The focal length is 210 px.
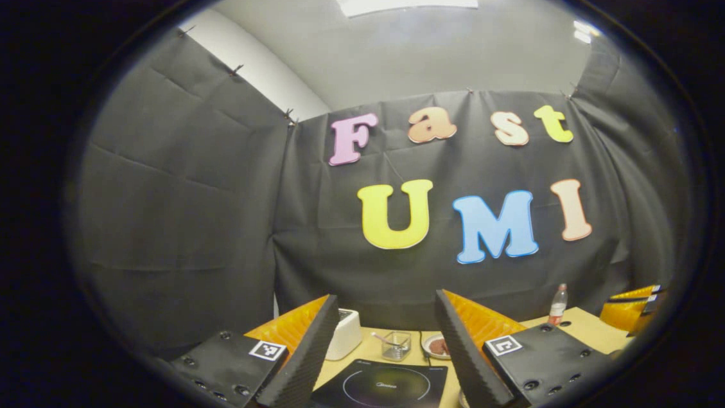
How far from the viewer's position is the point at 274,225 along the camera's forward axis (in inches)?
44.65

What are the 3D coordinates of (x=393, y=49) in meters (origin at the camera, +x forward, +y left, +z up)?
(1.745, -0.313, 2.082)

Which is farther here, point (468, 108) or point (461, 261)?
point (468, 108)

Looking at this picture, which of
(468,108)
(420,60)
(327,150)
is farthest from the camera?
(420,60)

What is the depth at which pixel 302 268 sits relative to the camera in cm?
103.5

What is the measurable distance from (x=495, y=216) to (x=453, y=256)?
0.274m

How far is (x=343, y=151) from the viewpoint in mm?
1152

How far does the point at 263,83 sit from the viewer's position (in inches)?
65.46

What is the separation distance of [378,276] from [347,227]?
30.9 cm

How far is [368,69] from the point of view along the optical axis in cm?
213.7

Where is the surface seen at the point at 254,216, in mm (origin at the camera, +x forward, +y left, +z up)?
(1007, 589, -74)

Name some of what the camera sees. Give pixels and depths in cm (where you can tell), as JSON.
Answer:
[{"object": "plate", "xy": [437, 345], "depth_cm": 56.4}, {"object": "induction cooktop", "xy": [386, 392]}, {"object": "pot", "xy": [464, 403]}]

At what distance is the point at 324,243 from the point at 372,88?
2.582 metres

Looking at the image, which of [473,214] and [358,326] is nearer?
[358,326]

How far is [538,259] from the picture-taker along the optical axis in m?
0.611

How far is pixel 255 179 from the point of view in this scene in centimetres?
105.9

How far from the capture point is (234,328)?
0.657 m

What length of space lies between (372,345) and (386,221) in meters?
0.639
